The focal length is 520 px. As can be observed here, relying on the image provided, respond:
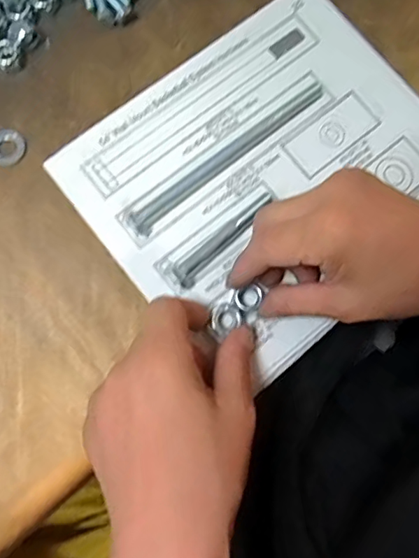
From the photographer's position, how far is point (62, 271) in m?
0.339

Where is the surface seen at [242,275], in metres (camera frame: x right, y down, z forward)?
(0.019, -0.003, 0.296)

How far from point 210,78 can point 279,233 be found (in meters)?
0.137

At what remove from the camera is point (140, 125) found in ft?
1.106

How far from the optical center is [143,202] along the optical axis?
331mm

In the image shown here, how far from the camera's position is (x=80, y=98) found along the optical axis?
354mm

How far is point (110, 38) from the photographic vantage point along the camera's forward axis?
362 mm

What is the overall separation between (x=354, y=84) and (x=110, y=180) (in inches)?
6.96

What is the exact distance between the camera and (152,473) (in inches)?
8.99

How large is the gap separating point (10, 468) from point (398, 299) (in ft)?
0.802

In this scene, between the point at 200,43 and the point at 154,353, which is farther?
the point at 200,43

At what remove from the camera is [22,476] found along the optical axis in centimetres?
32.3

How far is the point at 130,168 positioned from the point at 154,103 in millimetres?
48

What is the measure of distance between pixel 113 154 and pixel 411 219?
0.187 m

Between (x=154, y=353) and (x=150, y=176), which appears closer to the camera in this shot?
(x=154, y=353)

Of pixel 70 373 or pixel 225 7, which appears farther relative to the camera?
pixel 225 7

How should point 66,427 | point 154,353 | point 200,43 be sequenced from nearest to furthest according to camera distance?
point 154,353
point 66,427
point 200,43

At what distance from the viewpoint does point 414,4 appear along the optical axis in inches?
14.50

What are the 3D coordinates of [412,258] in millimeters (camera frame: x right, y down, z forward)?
(101, -11, 256)

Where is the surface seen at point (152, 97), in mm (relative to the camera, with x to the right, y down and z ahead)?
(-38, -121, 340)

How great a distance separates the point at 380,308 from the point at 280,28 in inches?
8.16

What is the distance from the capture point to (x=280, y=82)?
0.344 meters

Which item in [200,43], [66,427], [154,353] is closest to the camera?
[154,353]
